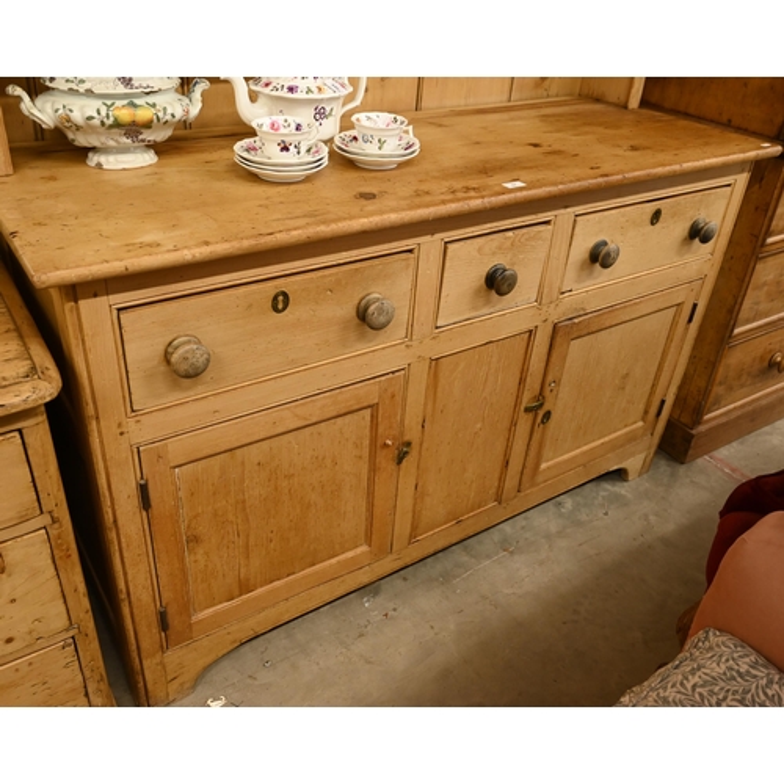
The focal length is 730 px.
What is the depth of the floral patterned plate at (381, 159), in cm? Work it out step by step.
Edge pixels: (333, 150), (419, 151)
True span: about 14.2 cm
Span in the image = sqrt((419 - 333)^2 + (151 - 150)^2) = 86 px
Distance from the camera = focal length * true span / span in the image = 730 * 14.2 / 86 = 120.5 cm
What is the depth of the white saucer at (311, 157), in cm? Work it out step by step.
Edge pixels: (233, 151), (328, 157)
True span: about 14.7 cm
Span in the image = sqrt((328 - 233)^2 + (157 - 151)^2) = 95 px
Distance from the camera = focal length * true span / span in the image = 730 * 14.7 / 95 = 113.0 cm
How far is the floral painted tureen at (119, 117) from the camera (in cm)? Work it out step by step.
Edge pixels: (6, 87), (208, 87)
True span: about 30.1 cm
Span in the image = 208 - 6 = 202 px
Distance from the camera = focal length * true span / span in the image = 730 * 30.1 / 202 = 108.8 cm
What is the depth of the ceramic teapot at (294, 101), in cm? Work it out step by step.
Edge pixels: (221, 78), (366, 78)
True span: about 24.1 cm
Span in the image = 366 - 221 = 145 px
Distance from the camera = focal length * true span / span in the image = 730 * 24.1 / 145 = 121.3 cm
